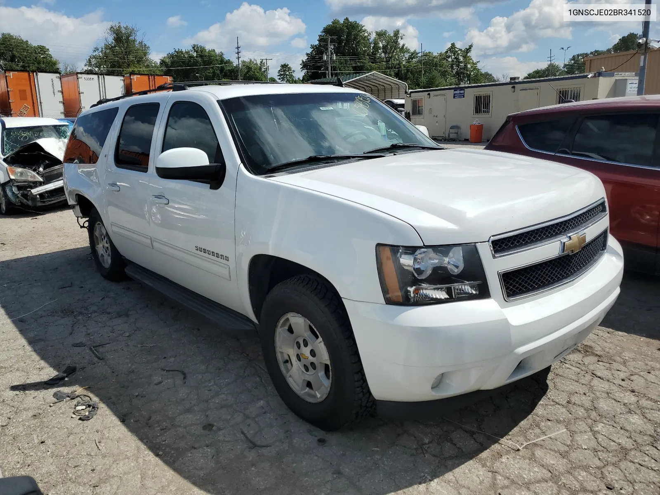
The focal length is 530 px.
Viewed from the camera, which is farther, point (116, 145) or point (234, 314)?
point (116, 145)

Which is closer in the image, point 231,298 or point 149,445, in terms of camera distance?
point 149,445

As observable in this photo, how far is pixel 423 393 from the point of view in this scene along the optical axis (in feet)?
7.81

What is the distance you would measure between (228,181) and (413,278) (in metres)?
1.49

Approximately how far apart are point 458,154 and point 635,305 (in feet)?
7.60

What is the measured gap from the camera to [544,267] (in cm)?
254

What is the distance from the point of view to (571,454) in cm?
266

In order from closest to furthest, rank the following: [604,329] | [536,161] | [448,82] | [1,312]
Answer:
[536,161], [604,329], [1,312], [448,82]

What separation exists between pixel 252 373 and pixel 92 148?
124 inches

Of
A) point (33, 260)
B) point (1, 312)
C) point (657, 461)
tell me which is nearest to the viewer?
point (657, 461)

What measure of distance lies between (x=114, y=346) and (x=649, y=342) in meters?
4.12

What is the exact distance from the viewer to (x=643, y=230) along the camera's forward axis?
4.61 meters

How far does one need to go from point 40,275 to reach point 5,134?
6561mm

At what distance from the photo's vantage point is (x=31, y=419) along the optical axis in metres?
3.24

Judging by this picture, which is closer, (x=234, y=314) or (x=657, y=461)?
(x=657, y=461)

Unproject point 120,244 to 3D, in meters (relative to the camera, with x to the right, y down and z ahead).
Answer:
(-2.02, -0.03, 5.07)

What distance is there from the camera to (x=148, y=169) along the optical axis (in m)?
4.20

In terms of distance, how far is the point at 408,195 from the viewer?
2.55 meters

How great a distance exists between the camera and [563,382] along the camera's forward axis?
3.34 metres

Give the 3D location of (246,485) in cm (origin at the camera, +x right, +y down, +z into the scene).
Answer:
(-41, 116, 257)

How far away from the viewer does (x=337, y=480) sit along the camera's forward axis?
2.57m

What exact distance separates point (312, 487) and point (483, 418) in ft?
3.58

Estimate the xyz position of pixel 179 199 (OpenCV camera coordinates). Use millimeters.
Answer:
(-1070, -345, 3738)
